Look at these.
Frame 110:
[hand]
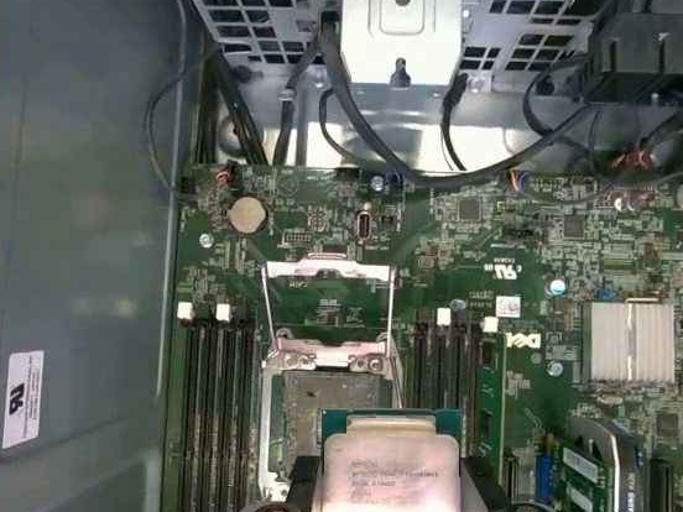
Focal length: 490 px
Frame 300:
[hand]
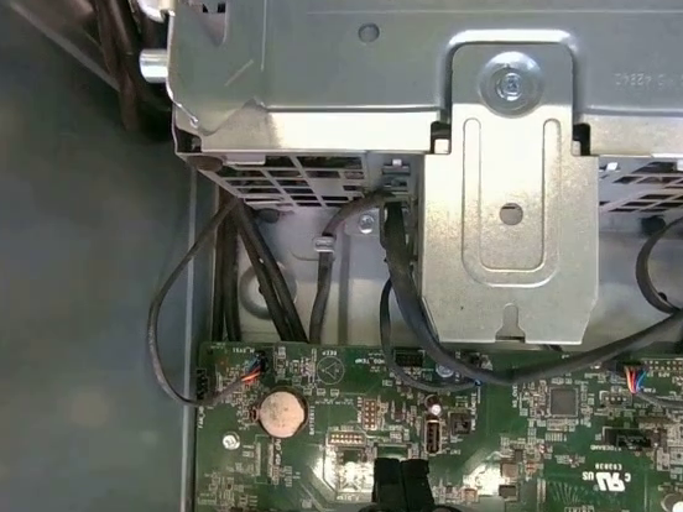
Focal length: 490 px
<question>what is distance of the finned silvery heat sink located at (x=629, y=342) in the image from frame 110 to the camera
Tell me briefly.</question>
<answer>25.6 cm.</answer>
